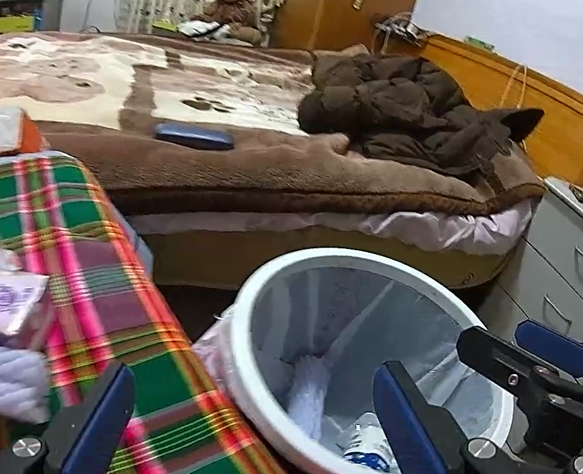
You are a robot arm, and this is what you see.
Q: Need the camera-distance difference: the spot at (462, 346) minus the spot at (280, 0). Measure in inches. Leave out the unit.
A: -82.9
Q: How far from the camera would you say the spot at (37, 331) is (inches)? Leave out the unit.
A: 7.5
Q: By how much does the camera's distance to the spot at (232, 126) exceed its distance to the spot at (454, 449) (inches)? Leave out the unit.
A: 29.1
